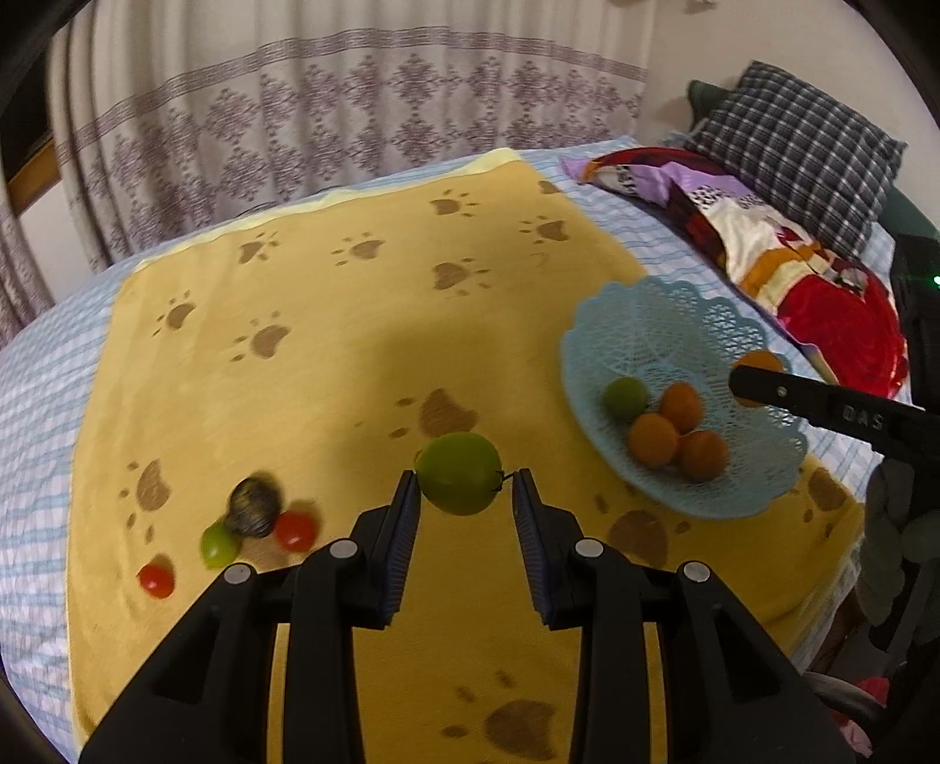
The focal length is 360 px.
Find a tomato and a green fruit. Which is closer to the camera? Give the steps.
Tomato: at (295, 529), depth ≈ 19.1 cm
Green fruit: at (458, 468), depth ≈ 11.6 cm
Depths: 11.6 < 19.1
Closer: green fruit
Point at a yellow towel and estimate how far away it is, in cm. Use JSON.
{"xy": [305, 346], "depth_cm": 30.0}
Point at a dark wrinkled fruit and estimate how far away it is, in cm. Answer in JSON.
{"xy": [252, 513], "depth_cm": 19.3}
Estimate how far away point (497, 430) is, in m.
0.256
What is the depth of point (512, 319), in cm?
32.1
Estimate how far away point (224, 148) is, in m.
0.539
